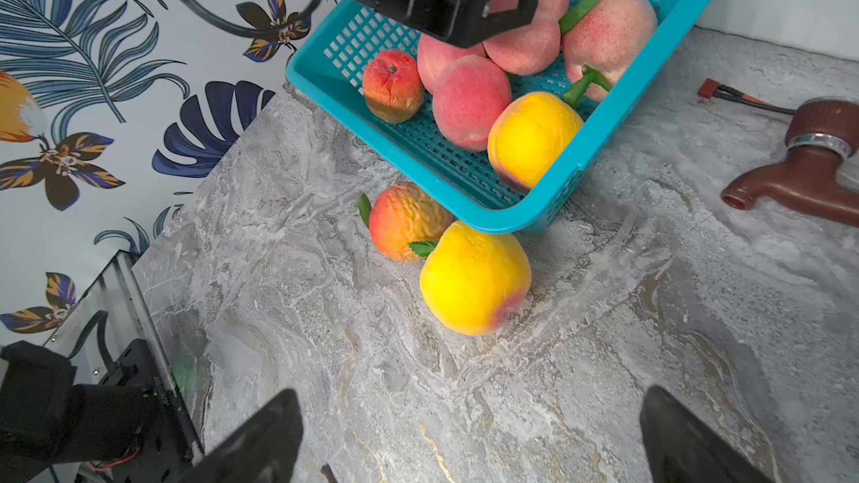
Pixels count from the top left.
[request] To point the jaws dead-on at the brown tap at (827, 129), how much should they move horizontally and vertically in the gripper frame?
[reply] right: 22.1 centimetres, up: 3.4 centimetres
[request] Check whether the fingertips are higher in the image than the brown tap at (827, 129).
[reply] no
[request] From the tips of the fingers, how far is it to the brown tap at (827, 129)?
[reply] 27.3 centimetres
